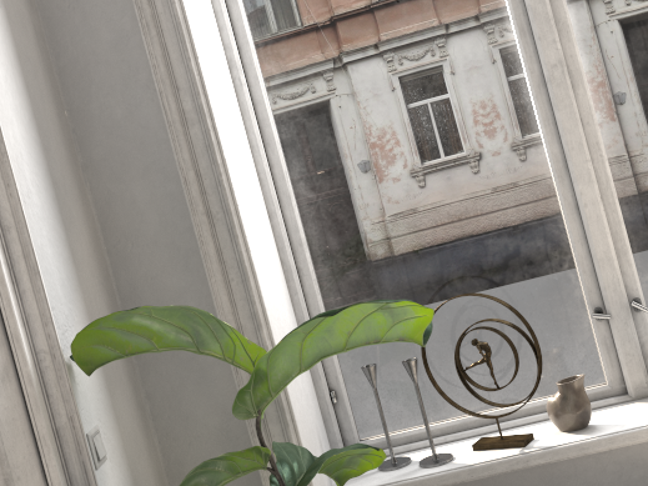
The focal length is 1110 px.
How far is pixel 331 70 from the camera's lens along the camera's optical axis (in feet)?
10.5

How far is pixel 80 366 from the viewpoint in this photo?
7.36ft

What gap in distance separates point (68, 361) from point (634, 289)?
5.41ft

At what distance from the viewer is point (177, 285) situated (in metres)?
2.78

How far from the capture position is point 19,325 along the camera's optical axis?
6.93ft

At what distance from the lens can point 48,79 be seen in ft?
8.81

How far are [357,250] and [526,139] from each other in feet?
1.89

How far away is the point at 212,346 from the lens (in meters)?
2.31

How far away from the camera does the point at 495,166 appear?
10.5 ft

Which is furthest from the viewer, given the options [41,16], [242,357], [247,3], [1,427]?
[247,3]

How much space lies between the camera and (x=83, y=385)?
240 cm

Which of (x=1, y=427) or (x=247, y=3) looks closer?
(x=1, y=427)

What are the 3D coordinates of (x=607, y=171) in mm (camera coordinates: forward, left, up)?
(3149, -794, 201)

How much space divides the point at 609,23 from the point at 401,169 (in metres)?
0.71

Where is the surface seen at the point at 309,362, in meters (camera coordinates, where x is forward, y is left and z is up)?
(2.32, 0.03, -0.25)

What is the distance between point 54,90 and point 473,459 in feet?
4.81

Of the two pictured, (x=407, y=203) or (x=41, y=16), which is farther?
(x=407, y=203)

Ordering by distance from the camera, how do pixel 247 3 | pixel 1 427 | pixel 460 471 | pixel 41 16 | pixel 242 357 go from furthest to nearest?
pixel 247 3
pixel 460 471
pixel 41 16
pixel 242 357
pixel 1 427

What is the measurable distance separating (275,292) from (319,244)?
0.33m

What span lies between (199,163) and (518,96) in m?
0.99

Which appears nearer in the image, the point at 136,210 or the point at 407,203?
the point at 136,210

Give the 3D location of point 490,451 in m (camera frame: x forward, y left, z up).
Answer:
(3.04, -0.45, -0.56)

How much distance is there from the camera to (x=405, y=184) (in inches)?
127
